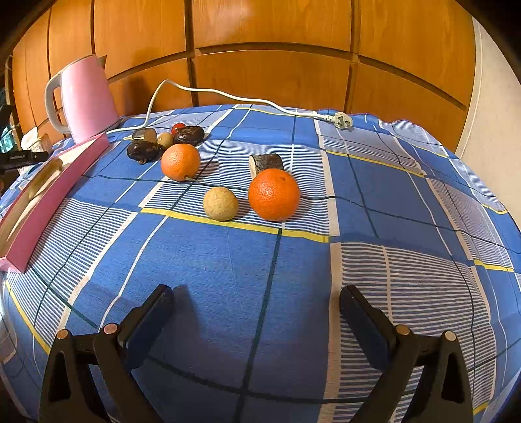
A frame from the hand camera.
**Relative to the orange at pixel (x=274, y=193), is the cloth at pixel (x=393, y=218) on the left or the right in the image?**
Right

**Is a finger opening of 5 centimetres wide enough for the orange at pixel (x=274, y=193)? Answer yes or no.**
Yes

